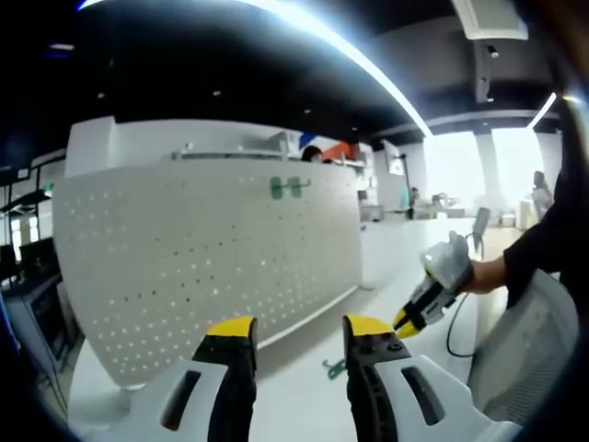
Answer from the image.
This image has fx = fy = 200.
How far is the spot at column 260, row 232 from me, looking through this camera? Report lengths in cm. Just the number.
35.3
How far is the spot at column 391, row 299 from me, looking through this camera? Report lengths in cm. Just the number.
45.8
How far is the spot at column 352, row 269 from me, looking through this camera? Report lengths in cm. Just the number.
55.9
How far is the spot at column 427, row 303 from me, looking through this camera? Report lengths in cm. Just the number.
26.6
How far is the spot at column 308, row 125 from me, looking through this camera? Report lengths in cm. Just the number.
351.0
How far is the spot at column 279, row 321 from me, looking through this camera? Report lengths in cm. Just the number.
37.7
